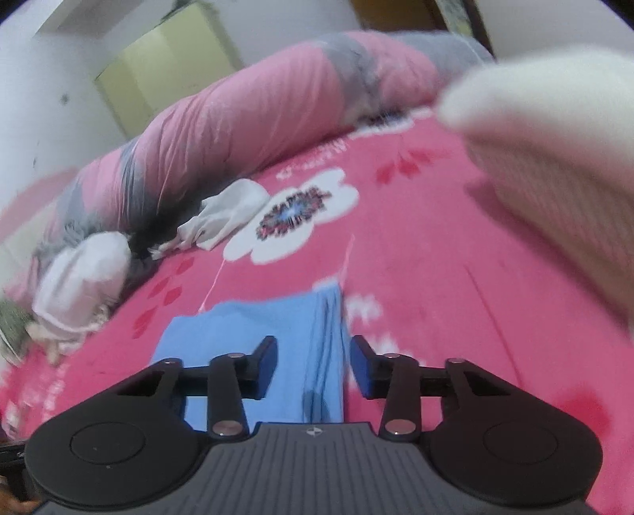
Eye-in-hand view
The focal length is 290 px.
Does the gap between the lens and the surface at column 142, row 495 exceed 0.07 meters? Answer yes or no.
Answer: No
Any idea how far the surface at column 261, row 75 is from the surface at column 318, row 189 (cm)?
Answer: 35.4 centimeters
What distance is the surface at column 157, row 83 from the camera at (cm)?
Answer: 163.0 centimeters
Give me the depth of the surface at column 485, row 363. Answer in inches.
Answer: 6.6 inches
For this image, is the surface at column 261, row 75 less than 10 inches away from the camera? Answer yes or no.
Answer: No
